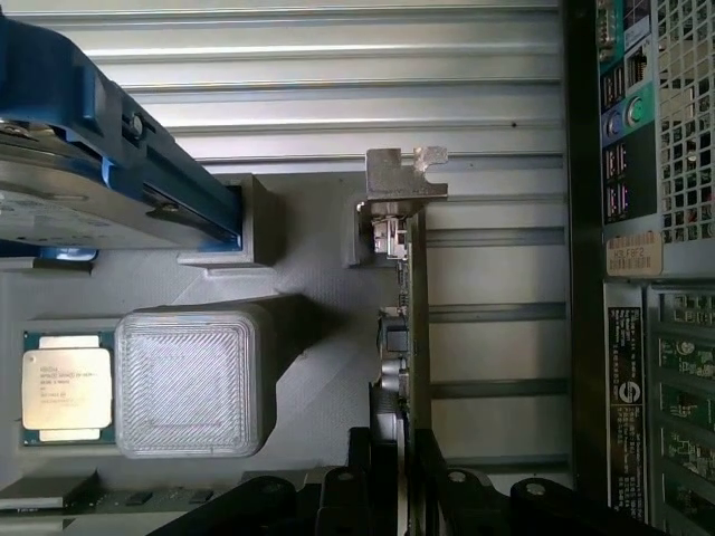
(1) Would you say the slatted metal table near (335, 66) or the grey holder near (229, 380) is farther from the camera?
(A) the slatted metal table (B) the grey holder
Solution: A
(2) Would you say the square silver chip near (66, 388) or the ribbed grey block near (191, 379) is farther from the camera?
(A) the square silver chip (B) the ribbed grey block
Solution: A
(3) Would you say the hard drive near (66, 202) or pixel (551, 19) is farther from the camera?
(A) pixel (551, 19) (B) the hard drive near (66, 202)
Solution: A
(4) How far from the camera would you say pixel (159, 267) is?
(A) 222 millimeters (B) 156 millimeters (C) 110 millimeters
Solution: A
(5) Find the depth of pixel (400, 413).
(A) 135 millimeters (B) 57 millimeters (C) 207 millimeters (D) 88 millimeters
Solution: A
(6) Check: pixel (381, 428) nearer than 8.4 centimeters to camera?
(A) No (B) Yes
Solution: A
